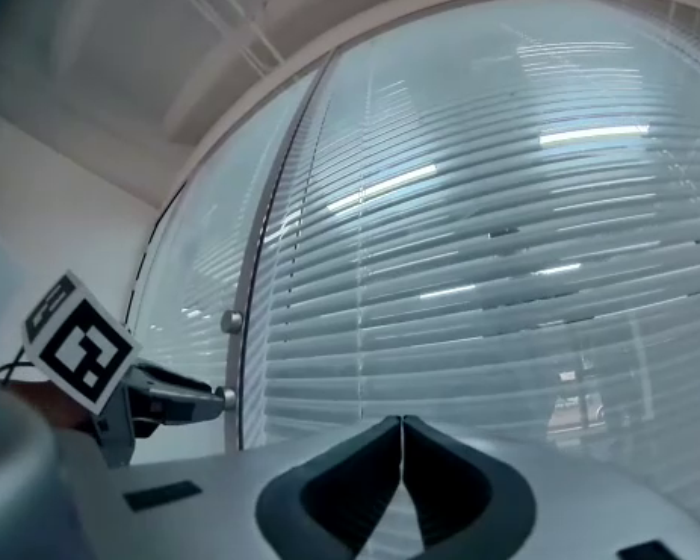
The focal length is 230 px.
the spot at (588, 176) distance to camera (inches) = 5
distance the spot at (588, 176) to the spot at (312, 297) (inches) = 13
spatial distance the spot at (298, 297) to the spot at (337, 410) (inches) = 6
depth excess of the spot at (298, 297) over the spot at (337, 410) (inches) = 3
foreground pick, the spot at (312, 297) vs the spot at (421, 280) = spot at (421, 280)
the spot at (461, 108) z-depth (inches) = 10
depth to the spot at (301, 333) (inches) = 10
